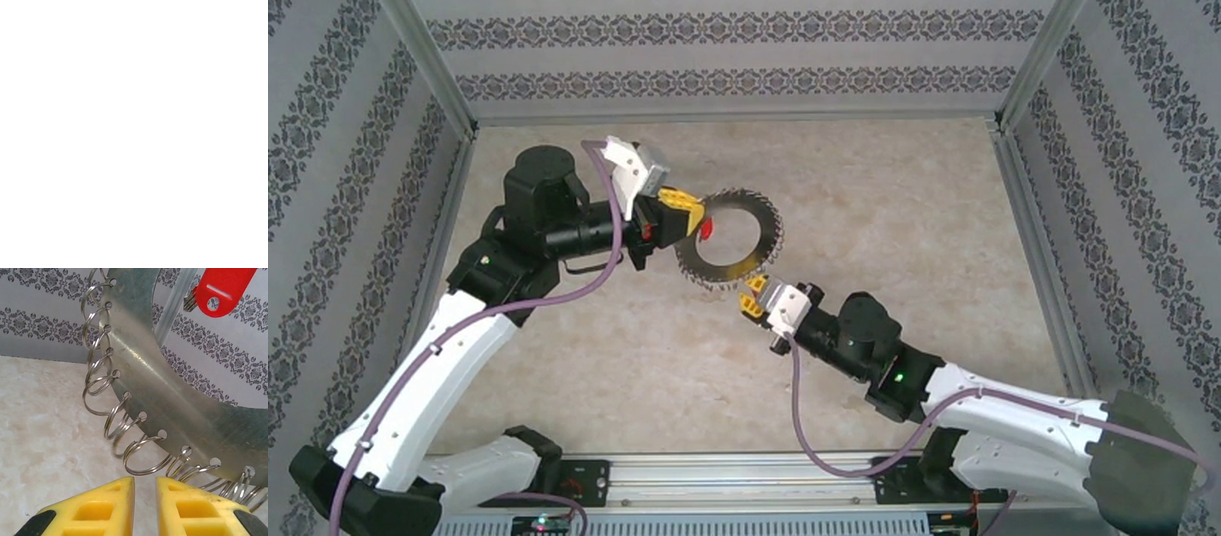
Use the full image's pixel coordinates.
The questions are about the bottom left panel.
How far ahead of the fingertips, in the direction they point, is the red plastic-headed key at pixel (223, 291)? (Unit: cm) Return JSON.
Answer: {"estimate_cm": 5.0}
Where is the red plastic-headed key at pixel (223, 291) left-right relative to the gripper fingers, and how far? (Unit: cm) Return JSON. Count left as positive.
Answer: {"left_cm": -3.7}
